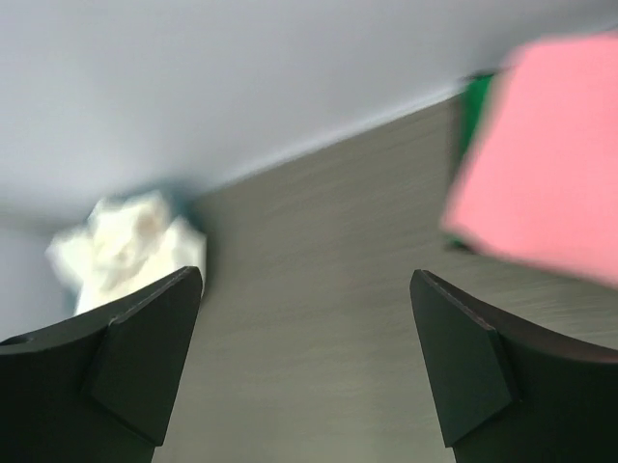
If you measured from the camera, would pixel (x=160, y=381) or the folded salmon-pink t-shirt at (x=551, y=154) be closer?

Pixel (x=160, y=381)

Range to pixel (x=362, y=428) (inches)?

19 inches

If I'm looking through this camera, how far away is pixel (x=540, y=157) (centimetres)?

36 centimetres

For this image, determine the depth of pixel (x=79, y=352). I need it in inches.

3 inches

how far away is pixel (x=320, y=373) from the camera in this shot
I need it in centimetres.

53 centimetres

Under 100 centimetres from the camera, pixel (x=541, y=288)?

Yes

